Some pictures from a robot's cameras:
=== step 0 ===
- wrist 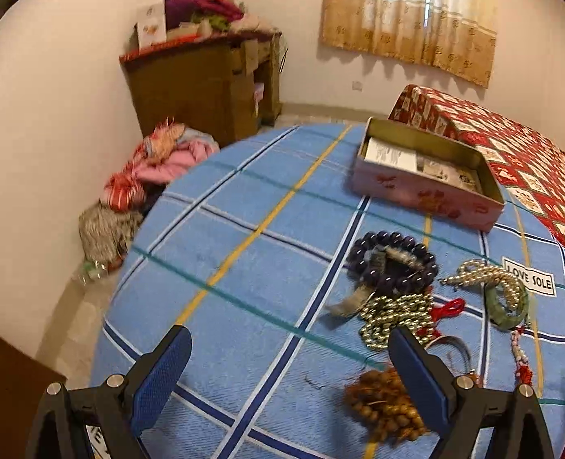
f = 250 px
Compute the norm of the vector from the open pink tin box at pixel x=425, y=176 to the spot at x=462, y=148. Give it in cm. Approx. 16.9 cm
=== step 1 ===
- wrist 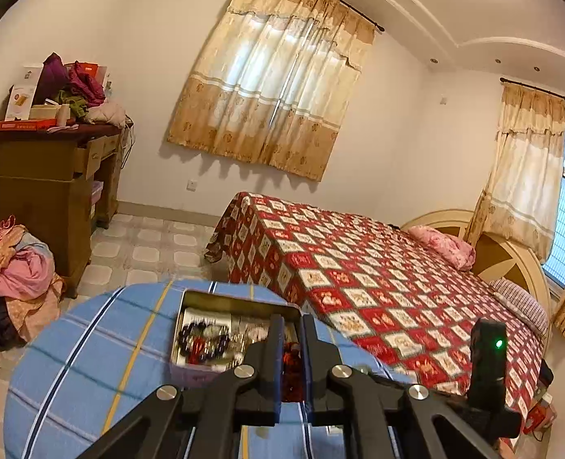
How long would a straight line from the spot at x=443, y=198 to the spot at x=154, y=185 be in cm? Approx. 272.1 cm
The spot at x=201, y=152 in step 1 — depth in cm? Approx. 200.8 cm
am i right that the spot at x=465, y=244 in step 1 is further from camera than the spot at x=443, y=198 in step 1 No
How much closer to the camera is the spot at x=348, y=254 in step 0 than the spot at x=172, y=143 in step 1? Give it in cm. 165.5 cm
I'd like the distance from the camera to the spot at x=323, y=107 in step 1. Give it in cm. Approx. 215.1 cm
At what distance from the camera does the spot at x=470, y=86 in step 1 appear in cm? Approx. 188.0 cm
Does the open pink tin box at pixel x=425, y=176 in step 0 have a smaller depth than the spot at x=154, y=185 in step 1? Yes
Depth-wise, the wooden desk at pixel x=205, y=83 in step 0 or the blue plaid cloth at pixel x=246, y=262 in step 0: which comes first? The blue plaid cloth
